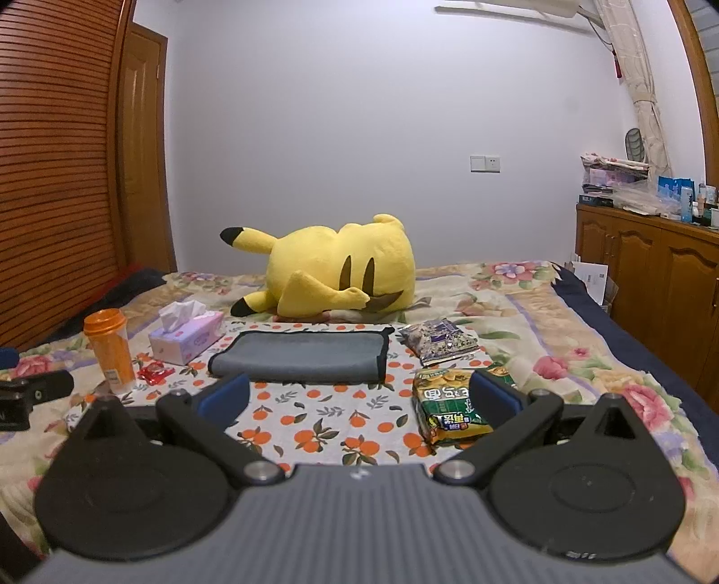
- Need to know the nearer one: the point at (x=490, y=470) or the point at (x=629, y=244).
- Measured from the camera, the closer of the point at (x=490, y=470) and the point at (x=629, y=244) is the point at (x=490, y=470).
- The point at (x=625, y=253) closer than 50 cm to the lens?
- Nope.
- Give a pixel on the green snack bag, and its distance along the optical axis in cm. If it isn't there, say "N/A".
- (x=447, y=409), 36.9 cm
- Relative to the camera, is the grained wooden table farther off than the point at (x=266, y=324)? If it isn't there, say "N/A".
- N/A
